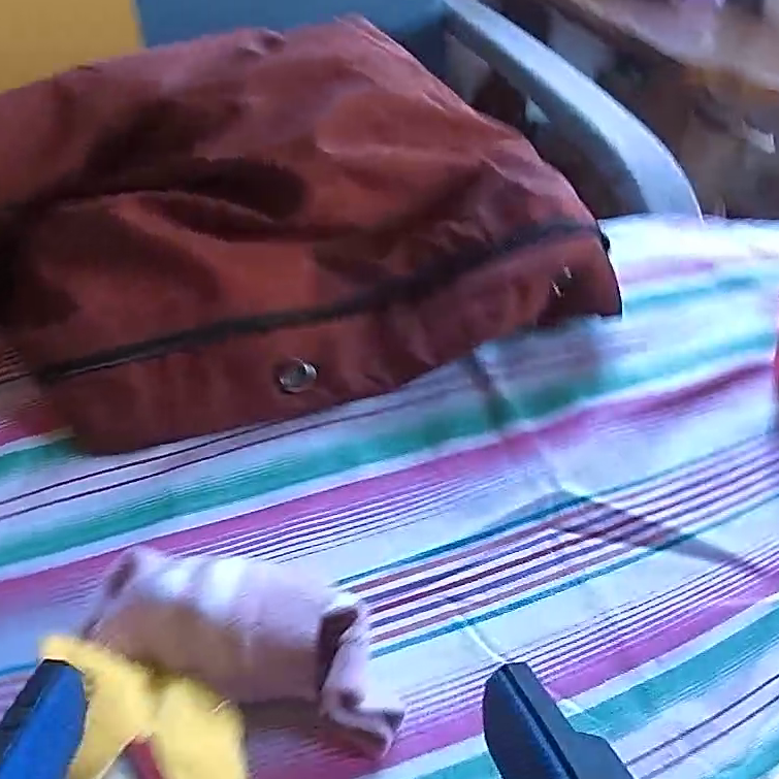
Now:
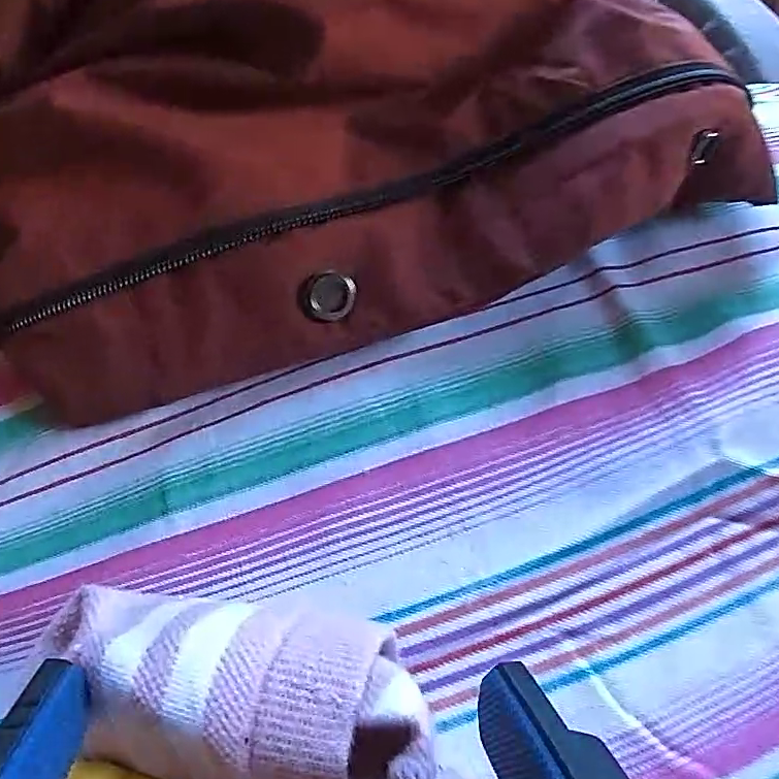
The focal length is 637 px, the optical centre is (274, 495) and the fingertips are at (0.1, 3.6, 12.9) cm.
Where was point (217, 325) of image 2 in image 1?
[214, 391]
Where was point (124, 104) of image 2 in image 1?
[163, 224]
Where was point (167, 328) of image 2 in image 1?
[178, 390]
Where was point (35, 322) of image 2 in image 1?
[82, 373]
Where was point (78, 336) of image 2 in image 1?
[113, 388]
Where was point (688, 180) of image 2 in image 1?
[550, 306]
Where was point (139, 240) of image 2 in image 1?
[167, 325]
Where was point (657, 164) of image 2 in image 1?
[528, 296]
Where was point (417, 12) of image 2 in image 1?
[373, 181]
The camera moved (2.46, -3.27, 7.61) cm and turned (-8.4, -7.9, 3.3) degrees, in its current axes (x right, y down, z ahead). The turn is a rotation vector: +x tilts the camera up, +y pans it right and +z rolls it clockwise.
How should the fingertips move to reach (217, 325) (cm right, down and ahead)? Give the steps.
Match in image 1: (214, 391)
Lens distortion: small
Without the rotation = (214, 391) rotated by (8.4, 7.9, -3.3) degrees = (293, 294)
Shift in x = 293 − 217 = 76 px
Pixels from centre = 293 − 274 = 19 px
Depth = (focal length × move right − pixels from centre × move ahead) ÷ shift = (637 × 2.46 − 19 × 7.61) ÷ 76 = (1567.02 − 144.59) ÷ 76 = 1422.43 ÷ 76 = 18.7 cm
Right of the camera = (x − centre x) × depth ÷ focal length = (217 − 274) × 18.7 ÷ 637 = -1.7 cm
Down from the camera = (y − centre y) × depth ÷ focal length = (325 − 495) × 18.7 ÷ 637 = -5.0 cm
Offset = (right, down, depth) − fingertips = (-1.7, -5.0, 18.7) − (0.1, 3.6, 12.9) = (-1.8, -8.6, 5.8) cm
If I closed now, would that point be between the fingertips? no
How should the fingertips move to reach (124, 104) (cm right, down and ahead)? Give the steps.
Match in image 1: (163, 224)
Lens distortion: too large to triangulate
Estimated depth ≈ 16.1 cm
Right of the camera ≈ -4.5 cm
Down from the camera ≈ -11.7 cm
Offset = (right, down, depth) − fingertips = (-4.5, -11.7, 16.1) − (0.1, 3.6, 12.9) = (-4.6, -15.3, 3.2) cm
If I closed now, would that point be between the fingertips? no
